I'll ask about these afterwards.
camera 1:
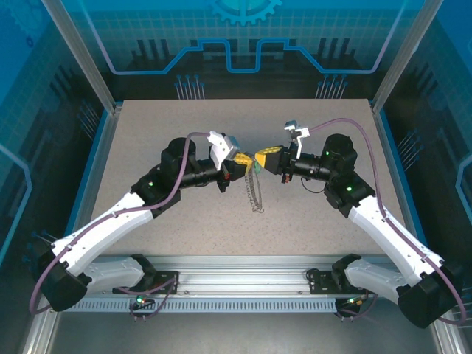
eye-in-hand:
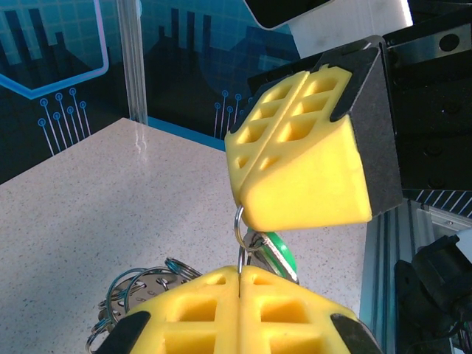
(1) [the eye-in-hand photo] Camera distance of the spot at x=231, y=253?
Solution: 503mm, roughly.
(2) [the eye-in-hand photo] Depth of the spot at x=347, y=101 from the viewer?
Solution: I'd estimate 84mm.
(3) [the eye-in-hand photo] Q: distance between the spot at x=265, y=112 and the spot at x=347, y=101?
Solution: My estimate is 34mm.
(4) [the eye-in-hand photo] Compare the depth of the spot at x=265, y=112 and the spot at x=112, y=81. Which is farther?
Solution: That's the spot at x=112, y=81.
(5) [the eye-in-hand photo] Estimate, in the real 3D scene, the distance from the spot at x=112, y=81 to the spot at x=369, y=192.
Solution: Around 805mm, point to point.
